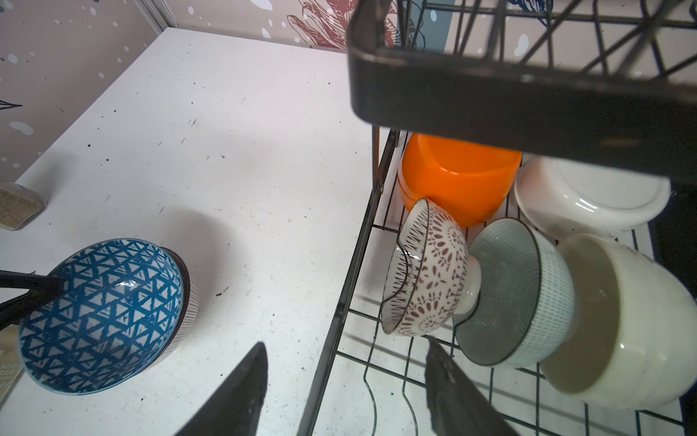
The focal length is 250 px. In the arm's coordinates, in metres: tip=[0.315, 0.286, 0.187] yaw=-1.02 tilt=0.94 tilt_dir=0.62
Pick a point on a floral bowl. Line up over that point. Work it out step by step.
Floral bowl: at (426, 279)
Spot straight below the gripper: (360, 350)
Gap right in the image ≈ 0.048 m
Gap up in the image ≈ 0.040 m
Image right, in the arm's axes = (cos(yaw), sin(yaw)) = (cos(-1.02), sin(-1.02)) = (0.523, -0.852)
Image up, in the arm's axes = (-sin(yaw), cos(yaw)) = (0.852, 0.523)
Move = gap right · image right + gap up · image up = 0.048 · (0.523, -0.852) + 0.040 · (0.852, 0.523) = (0.059, -0.020) m
New position = tip + move = (0.315, 0.286) + (0.059, -0.020) = (0.374, 0.266) m
Distance to move = √(0.059² + (-0.020)²) = 0.062 m
Lined up before moving (within 0.02 m)? 0.062 ≥ 0.02, so no
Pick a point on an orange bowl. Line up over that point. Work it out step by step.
Orange bowl: at (456, 181)
Spot straight below the gripper: (360, 350)
Gap right in the image ≈ 0.092 m
Gap up in the image ≈ 0.124 m
Image right, in the arm's axes = (cos(yaw), sin(yaw)) = (cos(-1.02), sin(-1.02)) = (0.523, -0.852)
Image up, in the arm's axes = (-sin(yaw), cos(yaw)) = (0.852, 0.523)
Move = gap right · image right + gap up · image up = 0.092 · (0.523, -0.852) + 0.124 · (0.852, 0.523) = (0.154, -0.014) m
New position = tip + move = (0.315, 0.286) + (0.154, -0.014) = (0.469, 0.272) m
Distance to move = √(0.154² + (-0.014)²) = 0.155 m
Lined up before moving (within 0.02 m)? 0.155 ≥ 0.02, so no
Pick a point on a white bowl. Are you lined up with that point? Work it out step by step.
White bowl: at (592, 196)
Spot straight below the gripper: (360, 350)
Gap right in the image ≈ 0.209 m
Gap up in the image ≈ 0.111 m
Image right, in the arm's axes = (cos(yaw), sin(yaw)) = (cos(-1.02), sin(-1.02)) = (0.523, -0.852)
Image up, in the arm's axes = (-sin(yaw), cos(yaw)) = (0.852, 0.523)
Move = gap right · image right + gap up · image up = 0.209 · (0.523, -0.852) + 0.111 · (0.852, 0.523) = (0.204, -0.120) m
New position = tip + move = (0.315, 0.286) + (0.204, -0.120) = (0.519, 0.166) m
Distance to move = √(0.204² + (-0.120)²) = 0.237 m
Lined up (within 0.02 m)? 0.237 ≥ 0.02, so no
